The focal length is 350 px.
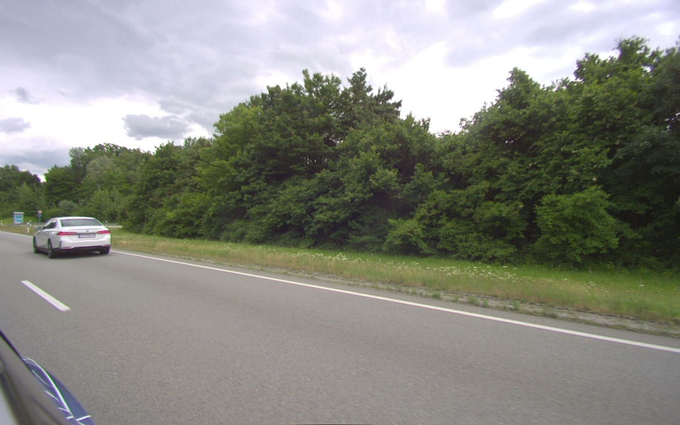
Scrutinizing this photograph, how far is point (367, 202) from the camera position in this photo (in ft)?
64.6

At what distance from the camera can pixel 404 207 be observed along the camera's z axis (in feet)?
67.6

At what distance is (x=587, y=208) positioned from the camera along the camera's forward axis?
1126 centimetres

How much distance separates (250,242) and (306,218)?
4.83 metres

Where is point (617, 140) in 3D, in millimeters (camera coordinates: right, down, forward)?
(9421, -2311, 11781)

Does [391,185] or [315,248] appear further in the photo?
[315,248]

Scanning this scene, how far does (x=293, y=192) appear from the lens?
23.1 m

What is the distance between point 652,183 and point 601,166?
1886 mm

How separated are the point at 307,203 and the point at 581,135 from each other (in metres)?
14.1

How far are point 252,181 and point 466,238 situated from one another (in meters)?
21.0

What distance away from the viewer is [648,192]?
11.8 metres

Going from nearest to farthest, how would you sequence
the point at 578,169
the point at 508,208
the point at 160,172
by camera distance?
the point at 578,169 → the point at 508,208 → the point at 160,172

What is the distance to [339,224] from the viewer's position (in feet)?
63.8

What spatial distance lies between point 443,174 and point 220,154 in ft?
68.8

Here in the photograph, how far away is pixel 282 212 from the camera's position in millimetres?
22653

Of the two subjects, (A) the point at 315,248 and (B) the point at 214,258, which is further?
(A) the point at 315,248

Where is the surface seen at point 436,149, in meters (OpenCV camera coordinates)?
(4.99, -2.94, 17.25)

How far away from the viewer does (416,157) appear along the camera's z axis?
20.0 m

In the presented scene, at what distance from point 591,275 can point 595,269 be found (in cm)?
159

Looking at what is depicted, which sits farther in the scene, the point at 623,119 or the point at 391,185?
the point at 391,185

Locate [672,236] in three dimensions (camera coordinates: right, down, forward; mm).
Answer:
(11561, 841, 12105)

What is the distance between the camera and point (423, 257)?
16700 mm

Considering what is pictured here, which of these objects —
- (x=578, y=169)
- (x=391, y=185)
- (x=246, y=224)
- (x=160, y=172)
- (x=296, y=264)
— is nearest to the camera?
(x=296, y=264)
